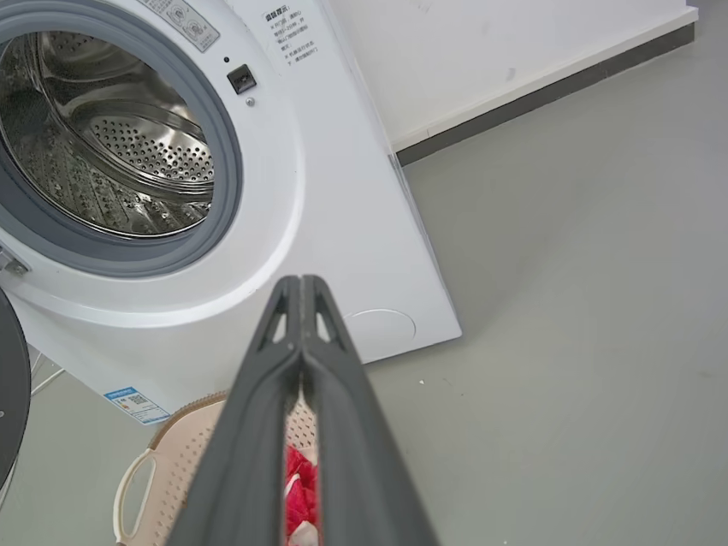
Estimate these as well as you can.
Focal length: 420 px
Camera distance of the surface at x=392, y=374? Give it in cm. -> 69.2 cm.
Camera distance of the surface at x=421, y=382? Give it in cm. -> 66.7 cm.
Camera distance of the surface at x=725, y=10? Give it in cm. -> 102.0 cm.
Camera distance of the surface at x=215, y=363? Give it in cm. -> 64.5 cm.
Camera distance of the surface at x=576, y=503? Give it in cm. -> 49.5 cm.
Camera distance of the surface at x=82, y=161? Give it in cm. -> 76.6 cm.
